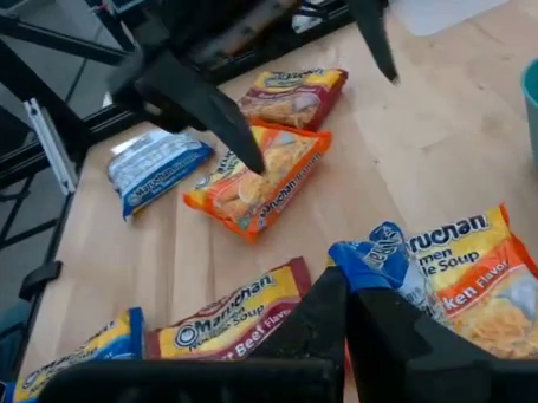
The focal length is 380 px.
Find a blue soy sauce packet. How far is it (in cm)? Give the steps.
Position in the image: (161, 157)
Endpoints: (115, 186), (192, 135)
Size in pixels = sqrt((192 - 115)^2 + (186 - 135)^2) = 92 px
Real size ≈ 11.4 cm
Distance = focal length * real size / size in pixels = 380 * 11.4 / 92 = 47.1 cm
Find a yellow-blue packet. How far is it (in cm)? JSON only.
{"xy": [116, 343], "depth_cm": 32.2}
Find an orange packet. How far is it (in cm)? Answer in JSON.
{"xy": [242, 196], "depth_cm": 37.3}
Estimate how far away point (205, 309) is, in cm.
33.2
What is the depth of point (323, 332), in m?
0.066
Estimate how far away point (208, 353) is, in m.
0.287
